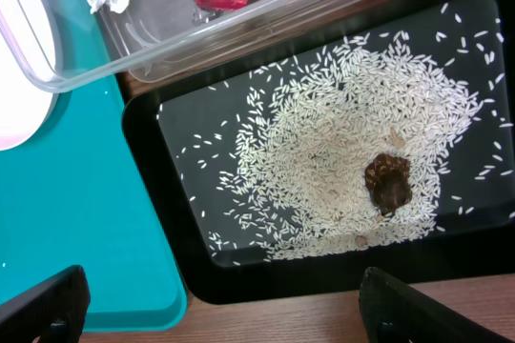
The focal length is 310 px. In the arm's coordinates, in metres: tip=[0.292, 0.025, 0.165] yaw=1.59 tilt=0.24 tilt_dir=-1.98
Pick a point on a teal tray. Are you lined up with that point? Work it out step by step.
Teal tray: at (37, 208)
Spot straight below the gripper: (269, 148)
Gap right in the image ≈ -0.247 m
Gap up in the image ≈ -0.085 m
Image right, in the arm's axes = (cos(yaw), sin(yaw)) = (cos(1.59), sin(1.59)) = (-0.019, 1.000)
Image up, in the arm's axes = (-sin(yaw), cos(yaw)) = (-1.000, -0.019)
Move = gap right × image right + gap up × image up = -0.247 × (-0.019, 1.000) + (-0.085) × (-1.000, -0.019) = (0.090, -0.245) m
Goal = tip + move = (0.292, 0.025) + (0.090, -0.245) = (0.382, -0.220) m
Distance to move = √(0.090² + (-0.245)²) = 0.261 m
Lined up (within 0.02 m)? 0.261 ≥ 0.02, so no
